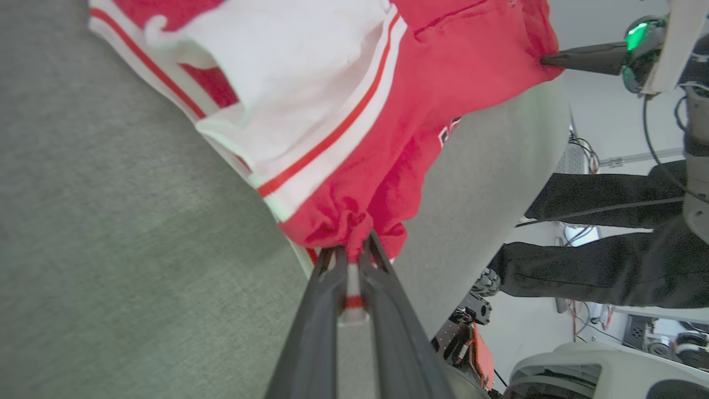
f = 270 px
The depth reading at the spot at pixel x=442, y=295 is 23.1 cm.
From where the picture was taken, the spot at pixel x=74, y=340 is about 10.8 cm away.
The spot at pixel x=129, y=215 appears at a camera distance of 12.0 cm.
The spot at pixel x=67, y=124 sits 11.1 cm from the camera.
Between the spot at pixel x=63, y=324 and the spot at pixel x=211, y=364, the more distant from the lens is the spot at pixel x=211, y=364.
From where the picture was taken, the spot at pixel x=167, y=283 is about 12.5 cm away.
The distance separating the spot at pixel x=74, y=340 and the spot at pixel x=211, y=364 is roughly 5.8 cm.
